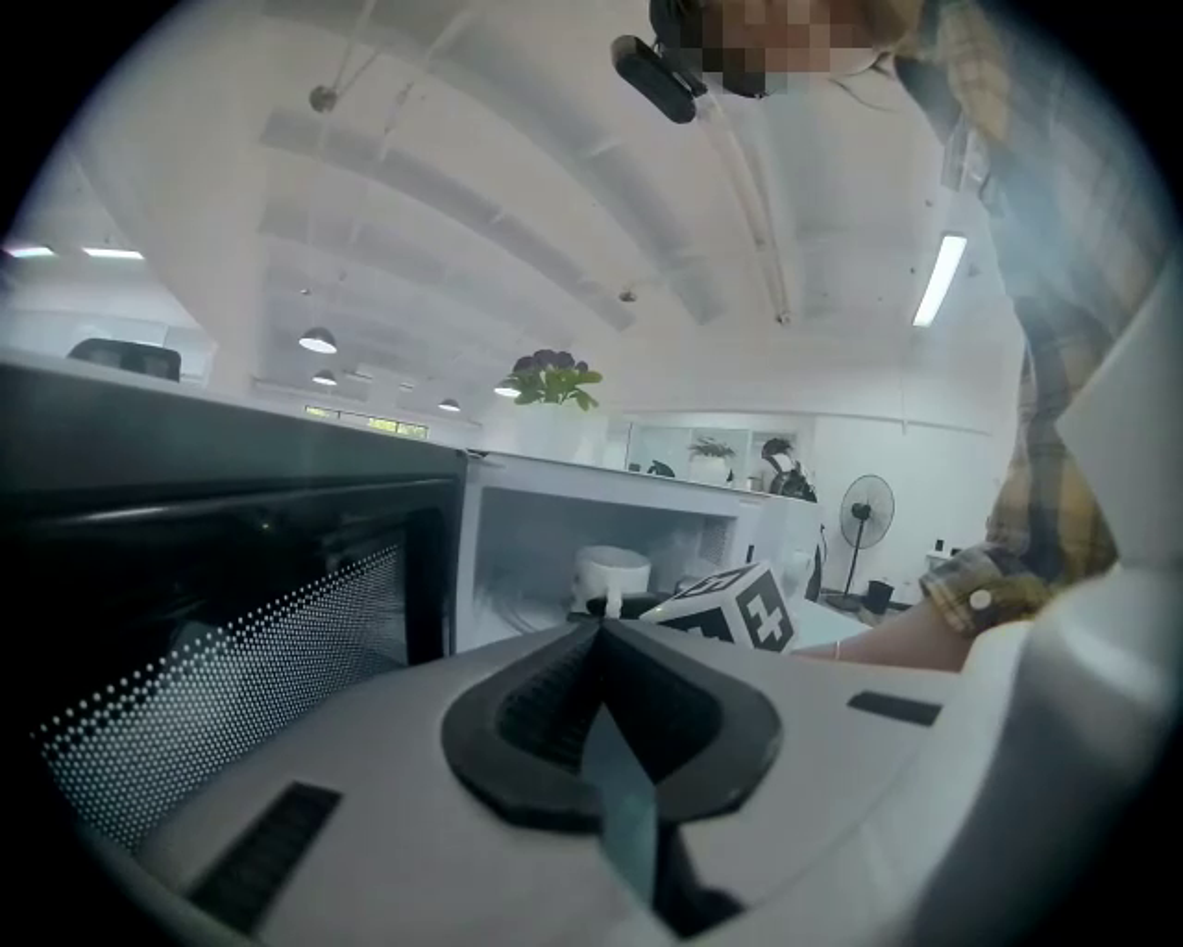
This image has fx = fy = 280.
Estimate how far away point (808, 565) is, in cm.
27.6
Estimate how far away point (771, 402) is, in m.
3.234
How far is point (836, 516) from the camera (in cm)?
272.2
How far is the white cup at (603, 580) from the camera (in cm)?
34.6
